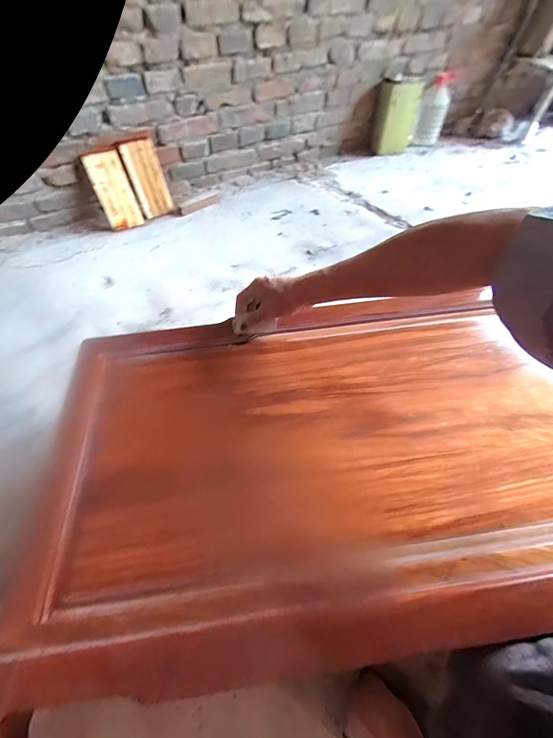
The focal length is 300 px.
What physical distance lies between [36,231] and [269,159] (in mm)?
1142

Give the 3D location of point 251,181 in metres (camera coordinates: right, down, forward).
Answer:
(-0.129, -0.964, 1.531)

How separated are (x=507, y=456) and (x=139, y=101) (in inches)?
64.50

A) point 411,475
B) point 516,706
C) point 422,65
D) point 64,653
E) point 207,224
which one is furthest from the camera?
point 422,65

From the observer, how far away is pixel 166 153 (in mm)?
1317

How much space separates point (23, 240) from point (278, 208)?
1062mm

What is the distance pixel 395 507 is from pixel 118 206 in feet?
4.730

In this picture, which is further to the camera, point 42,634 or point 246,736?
point 246,736

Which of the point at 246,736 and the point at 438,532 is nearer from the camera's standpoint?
the point at 438,532

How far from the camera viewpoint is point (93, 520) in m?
0.358

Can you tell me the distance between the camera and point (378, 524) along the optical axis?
35.4 centimetres

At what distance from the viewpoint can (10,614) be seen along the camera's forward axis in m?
0.311

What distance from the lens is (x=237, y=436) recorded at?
1.353ft

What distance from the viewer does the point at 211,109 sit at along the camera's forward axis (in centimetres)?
130.1

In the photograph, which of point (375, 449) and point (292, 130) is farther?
point (292, 130)

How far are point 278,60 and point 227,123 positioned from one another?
36.4cm

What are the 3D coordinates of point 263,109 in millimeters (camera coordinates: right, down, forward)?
(-64, -1249, 1430)

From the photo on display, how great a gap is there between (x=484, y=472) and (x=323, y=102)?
6.367 ft

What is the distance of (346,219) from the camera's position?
3.968 ft

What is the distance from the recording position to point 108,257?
3.601 ft

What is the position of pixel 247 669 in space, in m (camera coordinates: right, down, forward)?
(-0.027, 0.282, 0.279)

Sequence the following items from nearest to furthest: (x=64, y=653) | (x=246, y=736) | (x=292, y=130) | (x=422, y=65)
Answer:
(x=64, y=653) < (x=246, y=736) < (x=292, y=130) < (x=422, y=65)

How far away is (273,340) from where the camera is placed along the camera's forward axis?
0.517m
